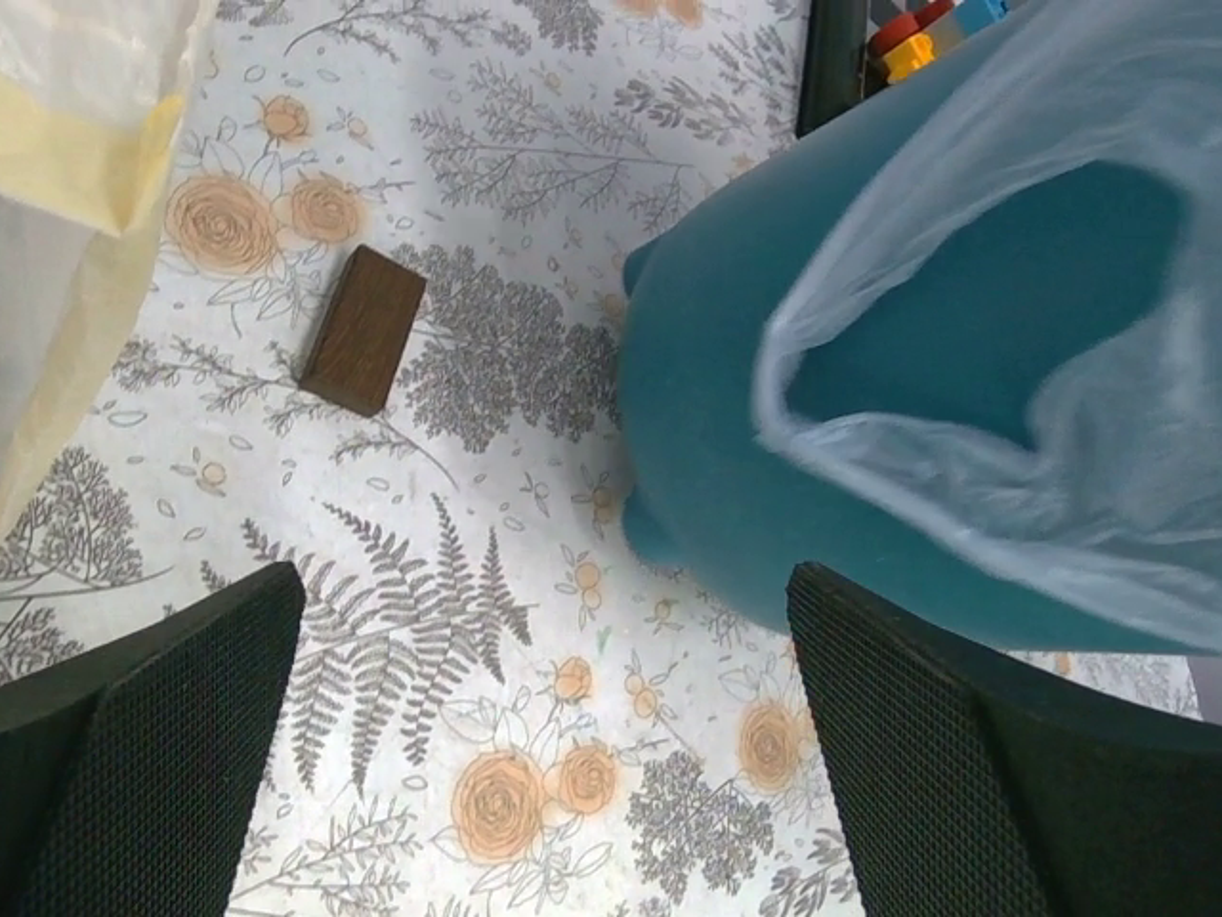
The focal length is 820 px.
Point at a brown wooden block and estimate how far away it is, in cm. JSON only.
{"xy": [373, 306], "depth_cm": 30.8}
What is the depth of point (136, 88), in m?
0.144
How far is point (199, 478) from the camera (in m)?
0.275
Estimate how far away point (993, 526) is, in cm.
20.2
